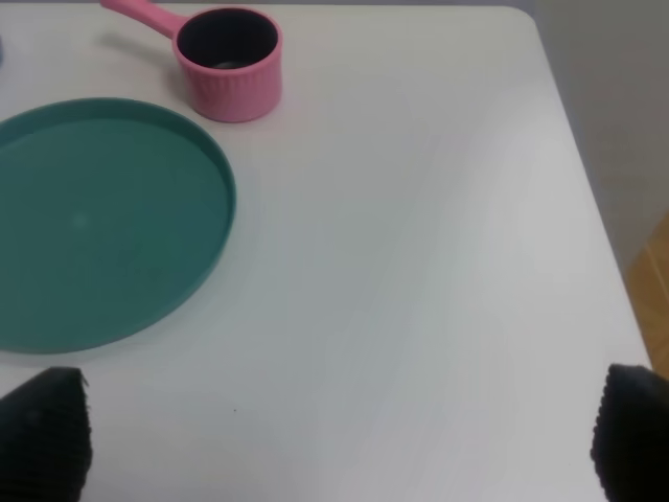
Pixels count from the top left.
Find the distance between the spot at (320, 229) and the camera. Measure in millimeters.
I'd estimate 487 mm.
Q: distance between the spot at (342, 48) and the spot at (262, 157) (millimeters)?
The distance is about 170 mm.
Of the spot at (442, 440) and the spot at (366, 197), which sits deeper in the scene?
the spot at (366, 197)
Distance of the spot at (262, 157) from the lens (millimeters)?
About 532 mm from the camera.
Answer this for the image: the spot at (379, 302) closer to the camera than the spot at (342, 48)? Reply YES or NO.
YES
